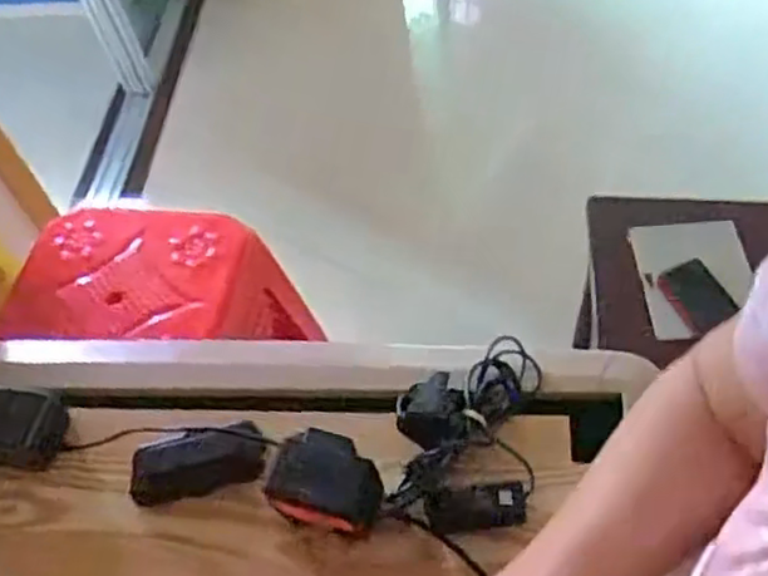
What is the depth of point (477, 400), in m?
0.709
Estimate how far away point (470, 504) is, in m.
0.651
